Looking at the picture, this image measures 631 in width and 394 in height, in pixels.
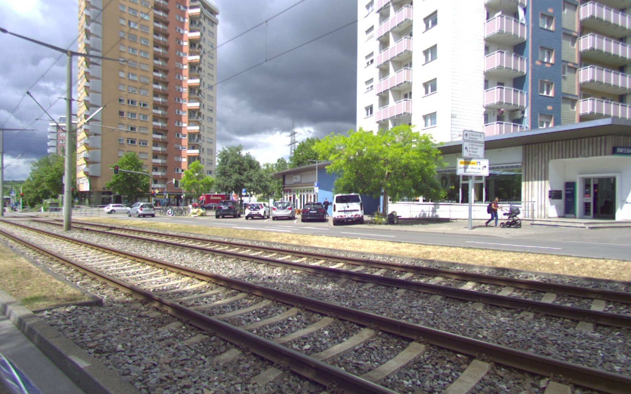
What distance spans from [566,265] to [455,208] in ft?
60.6

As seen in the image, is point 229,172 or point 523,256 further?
point 229,172

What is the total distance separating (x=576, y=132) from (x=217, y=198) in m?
67.7

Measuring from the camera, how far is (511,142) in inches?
852

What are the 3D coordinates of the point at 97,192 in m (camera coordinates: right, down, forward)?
(-44.83, -0.79, 73.98)

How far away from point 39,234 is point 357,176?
18028 millimetres

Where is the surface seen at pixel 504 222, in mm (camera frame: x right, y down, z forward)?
(9573, 1240, 18867)

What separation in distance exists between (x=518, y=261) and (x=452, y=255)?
4.51ft

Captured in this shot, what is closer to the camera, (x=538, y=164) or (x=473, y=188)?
(x=538, y=164)

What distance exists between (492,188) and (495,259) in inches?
892

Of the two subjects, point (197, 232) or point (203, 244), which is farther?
point (197, 232)

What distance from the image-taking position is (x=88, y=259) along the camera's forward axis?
32.5 feet

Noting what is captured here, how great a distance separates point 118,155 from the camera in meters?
76.3

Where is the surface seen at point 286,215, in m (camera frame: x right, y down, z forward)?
(-2.38, 1.44, 29.75)

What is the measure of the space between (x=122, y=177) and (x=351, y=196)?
57.5 metres

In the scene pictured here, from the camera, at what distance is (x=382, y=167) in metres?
20.6

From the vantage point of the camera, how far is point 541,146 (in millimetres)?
20451

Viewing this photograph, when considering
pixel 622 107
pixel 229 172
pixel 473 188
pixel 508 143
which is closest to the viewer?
pixel 508 143

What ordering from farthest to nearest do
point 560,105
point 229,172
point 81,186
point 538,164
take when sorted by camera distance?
point 81,186
point 229,172
point 560,105
point 538,164

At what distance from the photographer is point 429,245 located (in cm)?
1121

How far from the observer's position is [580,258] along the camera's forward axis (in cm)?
816

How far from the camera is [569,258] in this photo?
27.3 ft

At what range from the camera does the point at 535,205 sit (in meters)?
20.7
